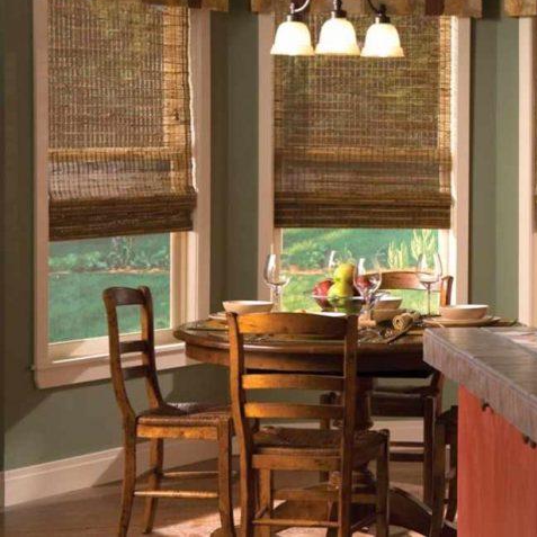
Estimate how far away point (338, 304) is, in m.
5.004
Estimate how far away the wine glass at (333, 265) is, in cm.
660.5
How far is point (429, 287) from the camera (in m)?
5.090
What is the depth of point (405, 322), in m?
4.758
